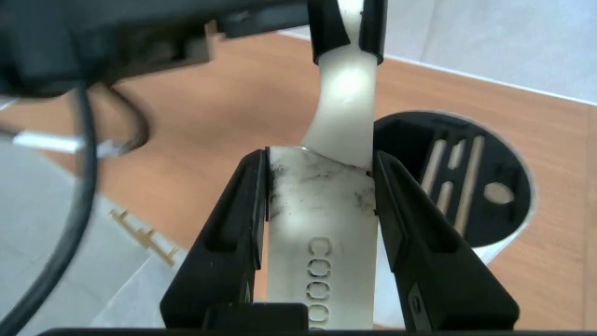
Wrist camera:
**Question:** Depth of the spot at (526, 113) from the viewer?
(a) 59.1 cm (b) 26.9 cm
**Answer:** (a) 59.1 cm

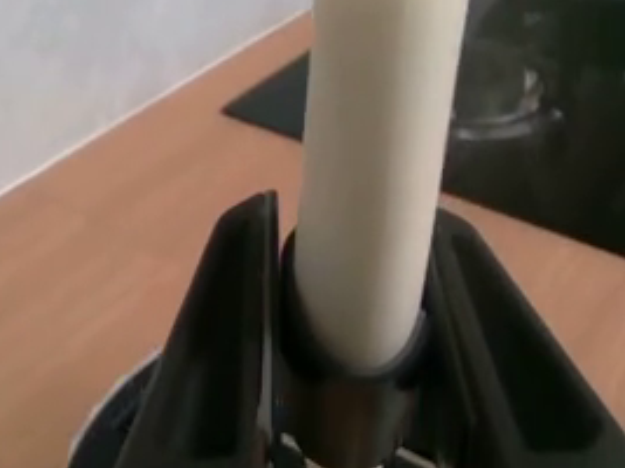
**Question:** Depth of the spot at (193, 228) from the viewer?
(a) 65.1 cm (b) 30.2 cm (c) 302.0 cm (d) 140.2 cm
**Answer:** (a) 65.1 cm

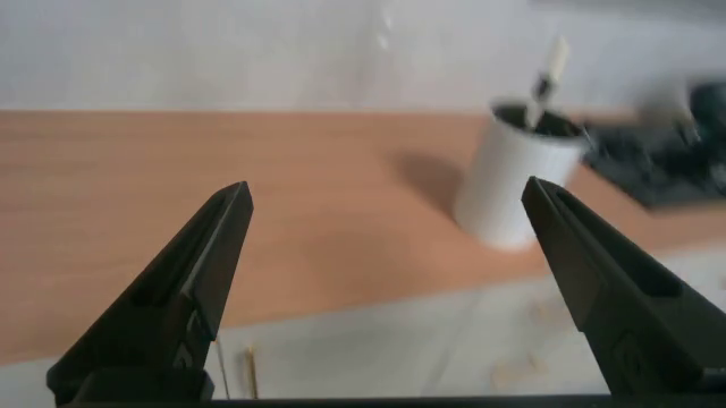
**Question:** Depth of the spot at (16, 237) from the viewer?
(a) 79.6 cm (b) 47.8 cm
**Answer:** (b) 47.8 cm

